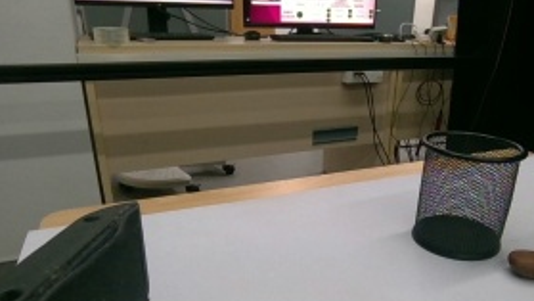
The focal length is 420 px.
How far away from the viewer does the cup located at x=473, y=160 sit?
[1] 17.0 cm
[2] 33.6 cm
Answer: [2]
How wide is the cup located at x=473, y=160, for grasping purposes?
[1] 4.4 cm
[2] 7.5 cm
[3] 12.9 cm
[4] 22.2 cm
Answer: [2]
